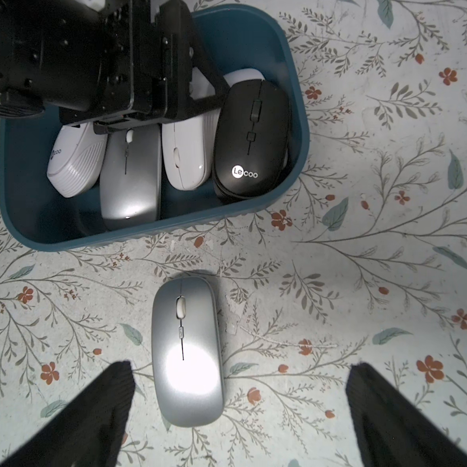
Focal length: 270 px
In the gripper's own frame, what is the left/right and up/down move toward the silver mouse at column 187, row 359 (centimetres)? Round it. left 5 cm and down 9 cm
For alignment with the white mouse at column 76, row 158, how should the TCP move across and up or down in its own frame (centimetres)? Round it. left 15 cm and up 3 cm
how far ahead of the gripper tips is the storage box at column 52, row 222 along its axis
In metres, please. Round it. 0.15 m
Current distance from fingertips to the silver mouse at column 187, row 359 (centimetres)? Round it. 13 cm
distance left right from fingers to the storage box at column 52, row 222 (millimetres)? left 175 mm
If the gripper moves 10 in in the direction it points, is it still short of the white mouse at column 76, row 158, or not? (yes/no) no
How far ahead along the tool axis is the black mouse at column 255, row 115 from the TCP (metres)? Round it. 0.16 m
